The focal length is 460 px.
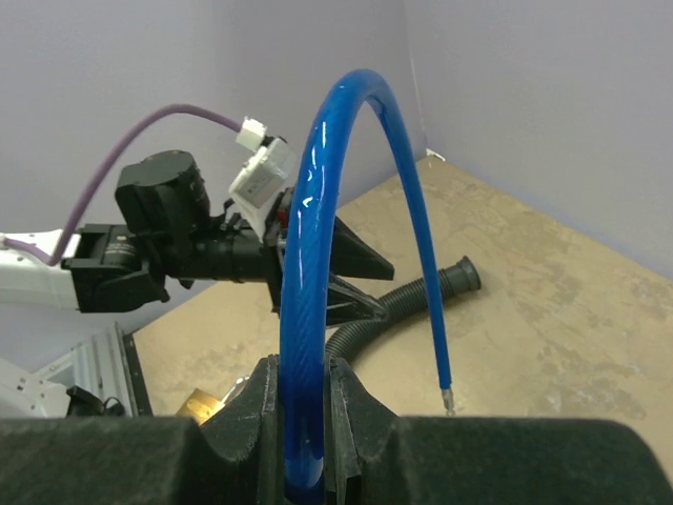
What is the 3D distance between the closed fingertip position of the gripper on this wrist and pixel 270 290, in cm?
25.7

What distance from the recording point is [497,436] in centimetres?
3.3

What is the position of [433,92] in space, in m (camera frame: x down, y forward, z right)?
(-0.306, 0.884, 0.185)

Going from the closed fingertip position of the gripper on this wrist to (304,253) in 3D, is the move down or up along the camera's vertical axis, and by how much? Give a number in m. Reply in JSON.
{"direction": "up", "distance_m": 0.038}

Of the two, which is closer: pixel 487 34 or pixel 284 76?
pixel 487 34

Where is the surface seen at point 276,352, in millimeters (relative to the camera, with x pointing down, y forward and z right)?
(159, 718, -96)

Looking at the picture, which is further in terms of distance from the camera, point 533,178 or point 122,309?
point 533,178

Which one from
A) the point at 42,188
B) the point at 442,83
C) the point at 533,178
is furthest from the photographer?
the point at 442,83

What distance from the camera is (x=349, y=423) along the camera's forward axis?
82 mm

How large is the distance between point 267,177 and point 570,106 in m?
0.488

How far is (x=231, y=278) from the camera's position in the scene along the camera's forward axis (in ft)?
1.345

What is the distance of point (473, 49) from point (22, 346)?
0.933 meters

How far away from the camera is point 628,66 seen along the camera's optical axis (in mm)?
534

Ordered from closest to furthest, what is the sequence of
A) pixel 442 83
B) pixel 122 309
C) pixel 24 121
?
pixel 122 309 < pixel 24 121 < pixel 442 83

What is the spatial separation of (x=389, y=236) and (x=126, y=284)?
1.749 feet

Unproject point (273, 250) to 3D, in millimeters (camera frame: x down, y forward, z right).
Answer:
(-1, 367, -51)

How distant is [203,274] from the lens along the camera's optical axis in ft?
1.342

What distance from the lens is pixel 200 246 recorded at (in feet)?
1.298

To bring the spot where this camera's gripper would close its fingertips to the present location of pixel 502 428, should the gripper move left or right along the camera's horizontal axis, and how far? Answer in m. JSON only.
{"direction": "right", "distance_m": 0.022}

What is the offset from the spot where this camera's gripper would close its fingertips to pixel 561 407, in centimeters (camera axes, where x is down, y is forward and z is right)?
(14.4, 39.7, 27.2)

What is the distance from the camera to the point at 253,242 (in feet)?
1.290

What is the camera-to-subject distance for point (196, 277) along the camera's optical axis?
0.413 metres

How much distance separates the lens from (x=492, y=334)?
63.8 centimetres

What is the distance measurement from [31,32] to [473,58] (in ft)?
2.122

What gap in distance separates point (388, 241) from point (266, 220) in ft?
1.596

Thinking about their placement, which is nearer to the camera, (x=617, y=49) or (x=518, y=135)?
(x=617, y=49)

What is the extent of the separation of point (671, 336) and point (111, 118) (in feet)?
2.693
